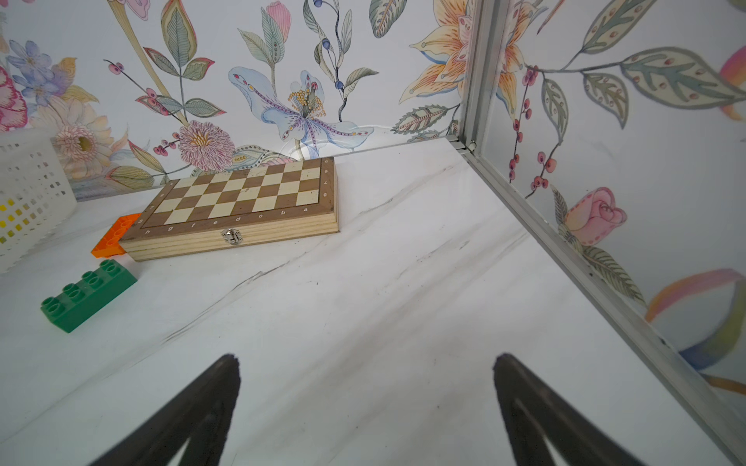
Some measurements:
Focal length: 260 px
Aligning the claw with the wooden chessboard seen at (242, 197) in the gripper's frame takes 0.147 m to the left and 0.034 m down.
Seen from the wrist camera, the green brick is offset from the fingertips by 0.263 m to the left.
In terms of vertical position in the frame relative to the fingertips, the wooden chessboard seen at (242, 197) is further up.
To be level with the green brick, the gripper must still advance 0.137 m.
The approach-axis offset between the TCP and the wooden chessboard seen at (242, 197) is 0.242 m.
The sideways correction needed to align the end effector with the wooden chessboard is 0.147 m to the left.
